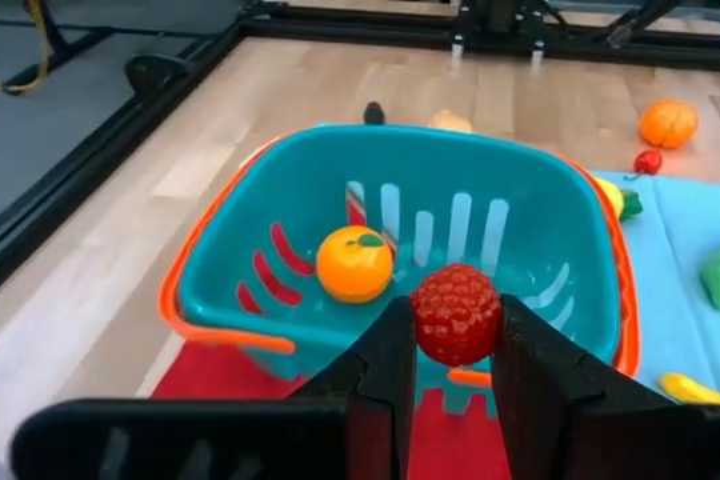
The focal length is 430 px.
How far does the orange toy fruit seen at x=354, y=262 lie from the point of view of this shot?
roughly 28.2 centimetres
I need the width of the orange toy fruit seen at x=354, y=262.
roughly 5.1 centimetres
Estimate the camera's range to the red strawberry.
roughly 9.7 centimetres
